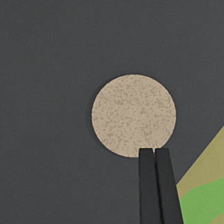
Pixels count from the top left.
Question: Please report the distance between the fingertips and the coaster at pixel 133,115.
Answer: about 6.7 inches

